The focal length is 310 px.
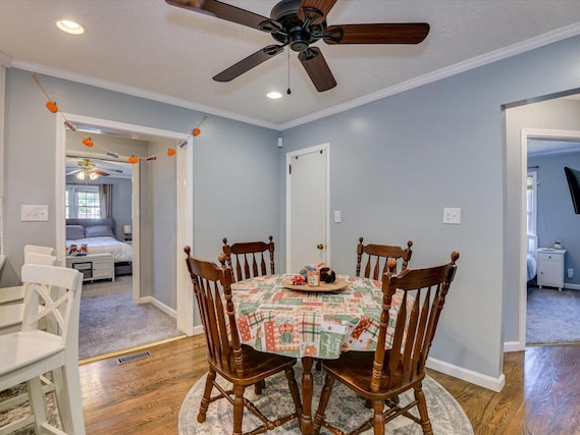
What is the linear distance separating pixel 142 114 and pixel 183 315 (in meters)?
2.06

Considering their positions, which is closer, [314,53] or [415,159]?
[314,53]

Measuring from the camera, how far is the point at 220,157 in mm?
3405

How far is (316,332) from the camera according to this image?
1.49 m

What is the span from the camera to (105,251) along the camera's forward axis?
5761 millimetres

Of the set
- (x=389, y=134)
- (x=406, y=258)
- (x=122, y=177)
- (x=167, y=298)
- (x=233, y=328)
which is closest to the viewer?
(x=233, y=328)

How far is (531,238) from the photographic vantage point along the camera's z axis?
18.6 ft

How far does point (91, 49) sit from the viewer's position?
213 centimetres

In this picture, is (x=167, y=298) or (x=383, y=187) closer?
(x=383, y=187)

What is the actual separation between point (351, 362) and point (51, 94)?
2.94 m

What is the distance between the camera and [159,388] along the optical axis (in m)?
2.22

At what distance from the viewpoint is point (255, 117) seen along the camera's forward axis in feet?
11.8

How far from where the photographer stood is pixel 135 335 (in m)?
3.16

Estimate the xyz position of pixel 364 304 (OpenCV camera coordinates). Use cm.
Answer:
(41, 48, 170)

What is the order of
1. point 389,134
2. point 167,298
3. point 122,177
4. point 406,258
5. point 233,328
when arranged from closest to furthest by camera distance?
point 233,328 < point 406,258 < point 389,134 < point 167,298 < point 122,177

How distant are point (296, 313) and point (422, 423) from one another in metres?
0.91

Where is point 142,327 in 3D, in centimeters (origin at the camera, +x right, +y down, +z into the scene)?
(-162, 121, 339)

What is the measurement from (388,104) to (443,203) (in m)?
1.04

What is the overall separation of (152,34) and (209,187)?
1605mm

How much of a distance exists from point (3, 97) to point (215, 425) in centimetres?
269

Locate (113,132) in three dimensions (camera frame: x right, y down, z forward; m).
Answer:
(-1.62, -0.78, 2.84)

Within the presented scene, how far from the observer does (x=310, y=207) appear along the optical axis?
11.7 ft

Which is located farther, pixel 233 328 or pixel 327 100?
pixel 327 100
